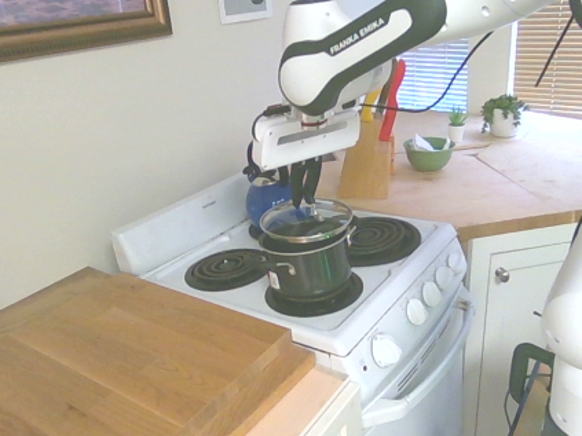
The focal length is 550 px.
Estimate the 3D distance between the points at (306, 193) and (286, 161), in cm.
8.9
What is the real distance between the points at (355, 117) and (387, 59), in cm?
28.3
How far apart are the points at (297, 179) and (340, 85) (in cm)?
28.3
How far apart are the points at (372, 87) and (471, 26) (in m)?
0.193
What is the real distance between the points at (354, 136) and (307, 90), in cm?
26.4
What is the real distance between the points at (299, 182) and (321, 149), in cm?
7.0
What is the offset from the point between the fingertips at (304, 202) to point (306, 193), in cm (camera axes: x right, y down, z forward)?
0.3, -1.6, -2.4
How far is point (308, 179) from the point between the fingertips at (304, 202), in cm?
5.0
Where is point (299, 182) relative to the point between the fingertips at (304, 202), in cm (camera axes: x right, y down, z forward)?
-0.9, -3.4, -4.1
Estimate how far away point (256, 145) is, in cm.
87.5
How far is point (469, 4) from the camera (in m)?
0.596
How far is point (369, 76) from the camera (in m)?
0.763
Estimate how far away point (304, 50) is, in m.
0.705
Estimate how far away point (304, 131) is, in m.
0.900
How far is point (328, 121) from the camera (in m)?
0.914
